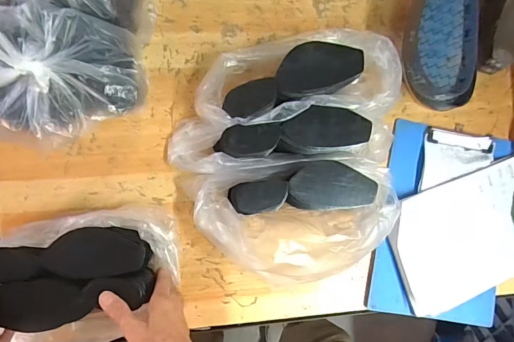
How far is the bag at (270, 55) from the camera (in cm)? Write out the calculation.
Edges: (198, 85), (402, 74)
True span ≈ 29.7 cm
Span in pixels = √((402 − 198)² + (85 − 74)²) = 204 px
Focal length ≈ 370 px
Depth = focal length × true span ÷ span in pixels = 370 × 29.7 ÷ 204 = 53.9 cm
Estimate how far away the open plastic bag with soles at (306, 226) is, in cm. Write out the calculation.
Edges: (196, 226), (399, 205)
True span ≈ 29.9 cm
Span in pixels = √((399 − 196)² + (226 − 205)²) = 204 px
Depth = focal length × true span ÷ span in pixels = 370 × 29.9 ÷ 204 = 54.2 cm
